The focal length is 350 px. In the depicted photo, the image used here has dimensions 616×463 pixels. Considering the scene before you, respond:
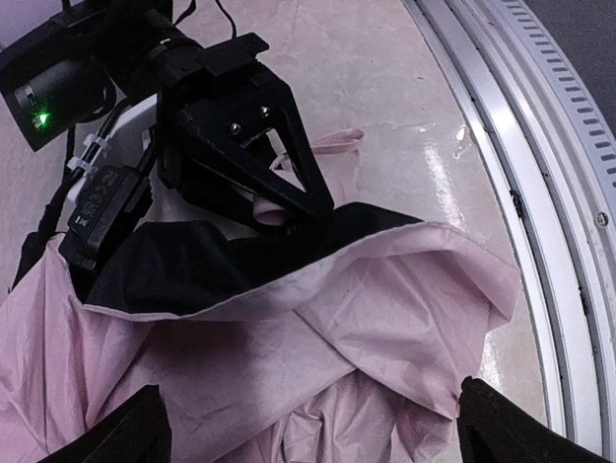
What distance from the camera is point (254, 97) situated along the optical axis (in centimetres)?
17.1

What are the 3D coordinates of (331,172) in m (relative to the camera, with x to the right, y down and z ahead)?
(0.016, -0.040, 0.234)

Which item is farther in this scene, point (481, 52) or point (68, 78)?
point (481, 52)

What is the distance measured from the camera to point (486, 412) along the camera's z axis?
7.5 cm

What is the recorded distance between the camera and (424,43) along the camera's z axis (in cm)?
25.5

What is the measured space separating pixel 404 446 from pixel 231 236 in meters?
0.172

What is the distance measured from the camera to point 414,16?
0.879 feet

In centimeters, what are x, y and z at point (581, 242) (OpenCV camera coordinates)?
(18.3, 0.7, 18.3)

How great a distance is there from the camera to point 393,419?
0.169 m

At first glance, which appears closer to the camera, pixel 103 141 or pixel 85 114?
pixel 103 141

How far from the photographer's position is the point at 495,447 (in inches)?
2.72

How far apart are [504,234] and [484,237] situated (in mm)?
14

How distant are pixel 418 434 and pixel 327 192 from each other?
142 millimetres

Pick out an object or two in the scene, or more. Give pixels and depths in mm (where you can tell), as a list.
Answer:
- crumpled pink fabric (316, 361)
- small pink handle (265, 207): 179 mm

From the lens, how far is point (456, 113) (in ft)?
0.755

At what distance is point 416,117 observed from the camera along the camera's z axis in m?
0.235

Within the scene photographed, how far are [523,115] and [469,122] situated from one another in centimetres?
4.7

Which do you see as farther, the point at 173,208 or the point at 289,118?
the point at 173,208
